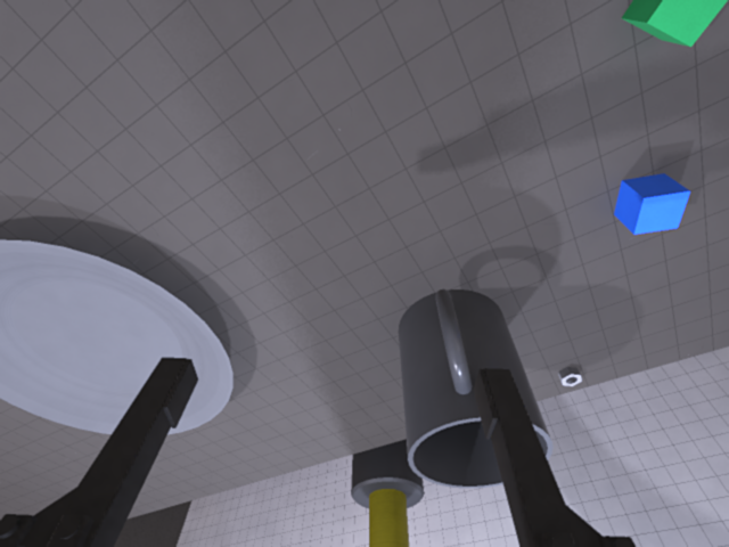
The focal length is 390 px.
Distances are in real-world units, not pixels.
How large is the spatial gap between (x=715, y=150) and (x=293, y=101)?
0.246 m

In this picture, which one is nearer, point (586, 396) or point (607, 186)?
point (607, 186)

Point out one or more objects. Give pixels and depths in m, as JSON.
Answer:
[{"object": "mug", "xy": [451, 403], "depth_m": 0.221}, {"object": "plate", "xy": [96, 339], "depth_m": 0.327}, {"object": "nut", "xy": [570, 376], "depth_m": 0.342}, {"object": "block", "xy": [673, 18], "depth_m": 0.168}]

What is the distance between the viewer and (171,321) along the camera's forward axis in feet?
1.014

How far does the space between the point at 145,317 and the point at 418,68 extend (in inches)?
10.71

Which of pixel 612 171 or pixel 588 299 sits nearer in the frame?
pixel 612 171

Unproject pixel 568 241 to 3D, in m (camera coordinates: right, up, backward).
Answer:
(0.141, 0.022, -0.265)

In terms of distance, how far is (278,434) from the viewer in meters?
0.425

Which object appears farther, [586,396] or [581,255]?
[586,396]

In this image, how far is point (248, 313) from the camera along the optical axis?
312 millimetres

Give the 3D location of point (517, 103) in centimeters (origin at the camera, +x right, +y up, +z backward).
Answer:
(8.4, 9.3, -21.1)

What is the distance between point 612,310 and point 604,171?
0.411 ft

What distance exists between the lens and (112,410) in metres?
0.376

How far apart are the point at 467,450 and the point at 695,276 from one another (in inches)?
8.27

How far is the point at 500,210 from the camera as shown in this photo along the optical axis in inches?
9.90

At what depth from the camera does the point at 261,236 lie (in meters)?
0.266

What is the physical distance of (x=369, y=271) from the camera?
11.18 inches

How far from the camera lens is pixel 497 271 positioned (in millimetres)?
282
